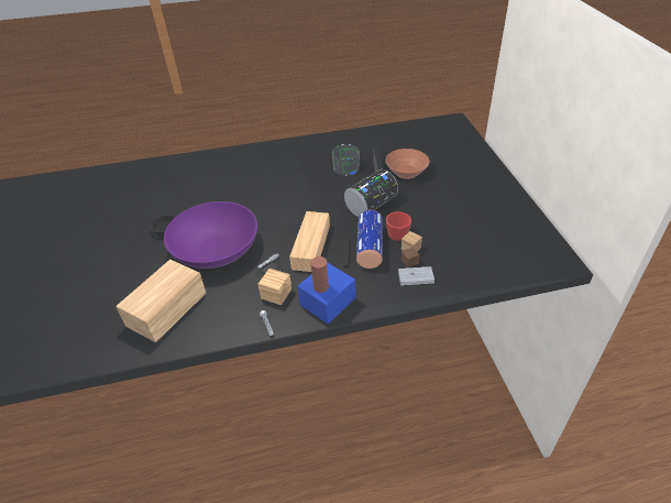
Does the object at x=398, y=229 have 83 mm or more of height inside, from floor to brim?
no
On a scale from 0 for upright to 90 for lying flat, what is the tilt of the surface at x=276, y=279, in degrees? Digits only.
89
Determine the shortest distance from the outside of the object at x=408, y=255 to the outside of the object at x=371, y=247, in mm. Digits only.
40
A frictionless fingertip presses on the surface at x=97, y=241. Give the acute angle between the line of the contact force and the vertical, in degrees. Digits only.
0
